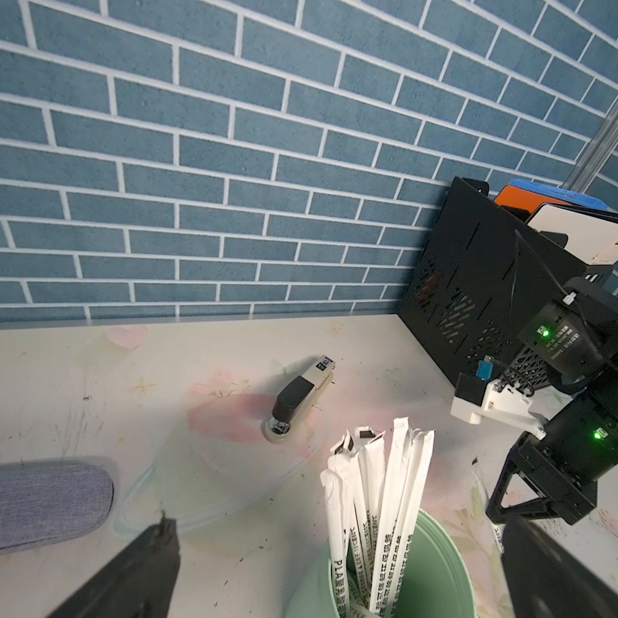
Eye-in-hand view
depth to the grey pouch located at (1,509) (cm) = 29.3
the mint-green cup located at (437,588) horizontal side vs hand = right
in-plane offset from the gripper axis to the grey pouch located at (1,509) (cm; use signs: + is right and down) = (-28.6, 17.0)
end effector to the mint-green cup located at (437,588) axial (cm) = 7.9
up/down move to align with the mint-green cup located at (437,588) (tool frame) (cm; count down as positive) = 17.5
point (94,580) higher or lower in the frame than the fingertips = lower
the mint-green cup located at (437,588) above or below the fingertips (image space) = below
